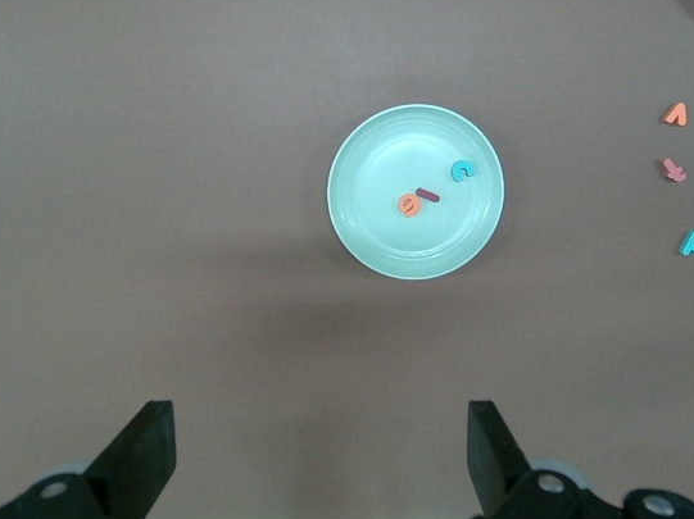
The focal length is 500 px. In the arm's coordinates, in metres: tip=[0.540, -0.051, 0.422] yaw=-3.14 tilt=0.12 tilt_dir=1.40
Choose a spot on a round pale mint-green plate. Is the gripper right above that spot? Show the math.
Round pale mint-green plate: pixel (406, 148)
Going straight down, the gripper lands at: (352, 203)
Gap right in the image ≈ 0.062 m
Gap up in the image ≈ 0.062 m
Image right, in the arm's axes = (cos(yaw), sin(yaw)) = (cos(-3.14), sin(-3.14)) = (-1.000, -0.002)
Image up, in the arm's axes = (-sin(yaw), cos(yaw)) = (0.002, -1.000)
Move = gap right × image right + gap up × image up = 0.062 × (-1.000, -0.002) + 0.062 × (0.002, -1.000) = (-0.062, -0.062) m
Goal = tip + move = (0.540, -0.051) + (-0.062, -0.062) = (0.478, -0.113) m
Distance to move = √((-0.062)² + (-0.062)²) = 0.088 m
Lined up (within 0.02 m)? 0.088 ≥ 0.02, so no
